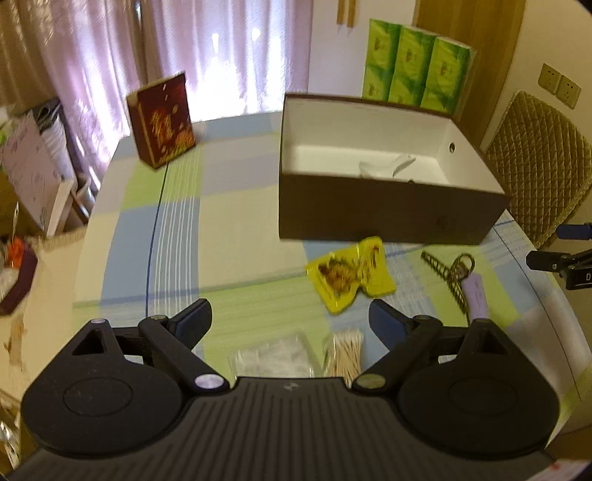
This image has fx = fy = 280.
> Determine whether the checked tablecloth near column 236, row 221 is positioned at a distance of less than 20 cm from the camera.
no
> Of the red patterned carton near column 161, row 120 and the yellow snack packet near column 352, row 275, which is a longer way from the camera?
red patterned carton
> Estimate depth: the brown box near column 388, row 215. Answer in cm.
34.6
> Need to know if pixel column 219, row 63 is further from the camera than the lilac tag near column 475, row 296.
yes
